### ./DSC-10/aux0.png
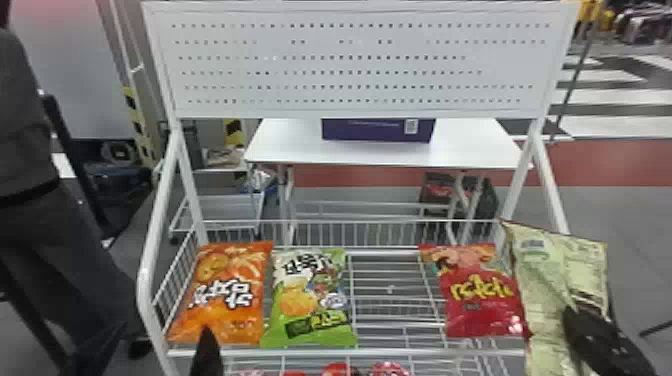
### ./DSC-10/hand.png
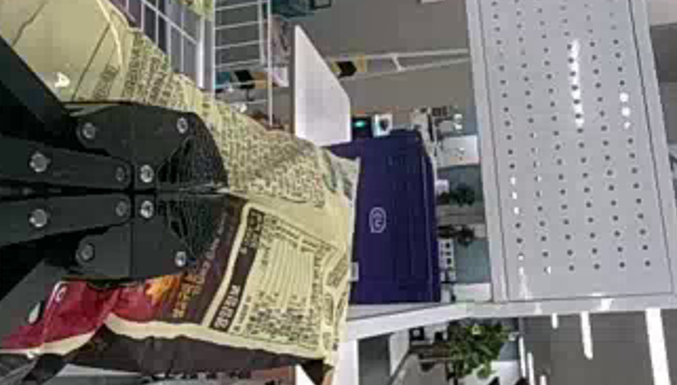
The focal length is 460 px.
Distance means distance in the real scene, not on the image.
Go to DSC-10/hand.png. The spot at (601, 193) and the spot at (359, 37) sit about 209 cm from each other.
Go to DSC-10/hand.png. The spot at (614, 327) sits 353 cm from the camera.
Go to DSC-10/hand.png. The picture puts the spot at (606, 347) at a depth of 369 cm.
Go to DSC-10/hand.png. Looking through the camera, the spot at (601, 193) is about 45 cm away.
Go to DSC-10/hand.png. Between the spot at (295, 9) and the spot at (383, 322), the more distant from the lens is the spot at (295, 9).
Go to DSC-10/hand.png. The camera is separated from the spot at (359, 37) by 237 cm.
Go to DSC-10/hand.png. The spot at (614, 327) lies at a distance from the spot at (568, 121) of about 384 cm.
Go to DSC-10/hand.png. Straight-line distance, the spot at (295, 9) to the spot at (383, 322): 197 cm.
